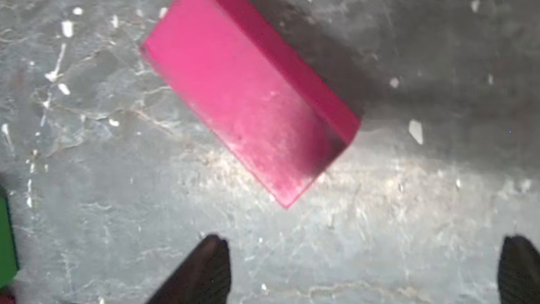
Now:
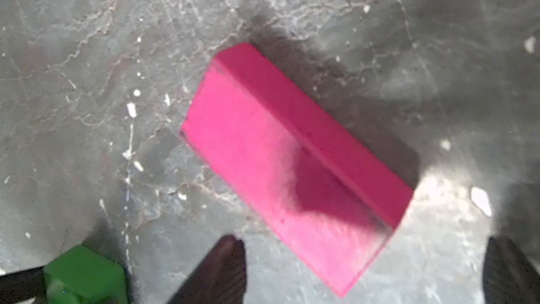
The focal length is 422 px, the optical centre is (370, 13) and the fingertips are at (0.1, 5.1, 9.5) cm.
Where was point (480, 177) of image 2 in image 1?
[418, 111]
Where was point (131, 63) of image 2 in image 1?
out of view
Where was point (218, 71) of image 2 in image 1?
out of view
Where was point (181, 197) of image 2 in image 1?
[113, 123]
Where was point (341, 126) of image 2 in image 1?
[302, 60]
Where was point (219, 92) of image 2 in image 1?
[198, 11]
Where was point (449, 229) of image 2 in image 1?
[385, 156]
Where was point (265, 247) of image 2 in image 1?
[199, 175]
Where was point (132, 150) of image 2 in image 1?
[59, 71]
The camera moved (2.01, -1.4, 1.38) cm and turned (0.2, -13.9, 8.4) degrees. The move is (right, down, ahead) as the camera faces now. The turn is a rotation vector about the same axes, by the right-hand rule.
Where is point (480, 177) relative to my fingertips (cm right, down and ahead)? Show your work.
In image 1: (418, 111)
Lens distortion: small
With the camera's turn undone = (418, 111) rotated by (-0.2, 13.9, -8.4) degrees = (542, 102)
Shift in y = 102 - 177 = -75 px
Pixels from centre = 102 - 13 = 89 px
Depth = (focal length * move down - pixels from centre * move ahead) / shift = (422 * (-1.4) - 89 * 1.38) / (-75) = (-590.8 - 122.82) / (-75) = -713.62 / (-75) = 9.5 cm
Right of the camera ≈ 2.5 cm
Down from the camera ≈ 3.4 cm
Offset = (right, down, depth) - fingertips = (2.5, 3.4, 9.5) - (0.1, 5.1, 9.5) = (2.4, -1.7, 0.0) cm
Would the fingertips close on that exact spot? maybe
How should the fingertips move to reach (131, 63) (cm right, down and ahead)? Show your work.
In image 1: out of view, so can't triangulate
Estimated depth ≈ 14.1 cm
Right of the camera ≈ -8.0 cm
Down from the camera ≈ 1.5 cm
Offset = (right, down, depth) - fingertips = (-8.0, 1.5, 14.1) - (0.1, 5.1, 9.5) = (-8.1, -3.6, 4.6) cm
Would the fingertips close on that exact spot? no
